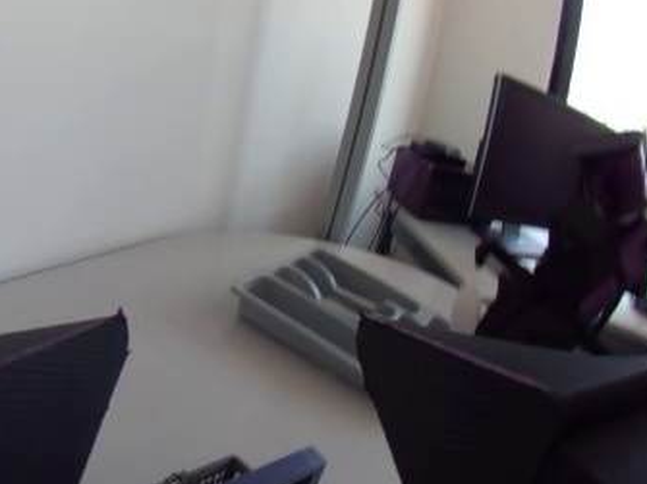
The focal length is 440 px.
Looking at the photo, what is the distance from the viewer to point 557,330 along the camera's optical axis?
0.259m

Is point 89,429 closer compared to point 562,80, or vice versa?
point 89,429

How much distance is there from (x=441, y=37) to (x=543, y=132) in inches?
42.55

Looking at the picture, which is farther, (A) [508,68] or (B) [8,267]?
(A) [508,68]

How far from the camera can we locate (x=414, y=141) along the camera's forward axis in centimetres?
157.4

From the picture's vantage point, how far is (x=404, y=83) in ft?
6.274

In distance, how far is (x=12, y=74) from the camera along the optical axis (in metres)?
0.496

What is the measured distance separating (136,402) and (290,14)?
95.4 centimetres

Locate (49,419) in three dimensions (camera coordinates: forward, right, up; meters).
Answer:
(0.059, -0.044, -0.031)

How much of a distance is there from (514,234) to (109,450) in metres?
1.588

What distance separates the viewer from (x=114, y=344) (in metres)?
0.085

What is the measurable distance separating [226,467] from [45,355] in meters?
0.329

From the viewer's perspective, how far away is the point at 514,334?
26.9 centimetres

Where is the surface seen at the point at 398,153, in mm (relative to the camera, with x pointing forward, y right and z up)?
(1594, 286, 324)

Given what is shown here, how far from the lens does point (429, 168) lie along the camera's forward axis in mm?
1439

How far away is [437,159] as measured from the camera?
150.0cm

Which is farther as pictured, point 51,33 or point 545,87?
point 545,87
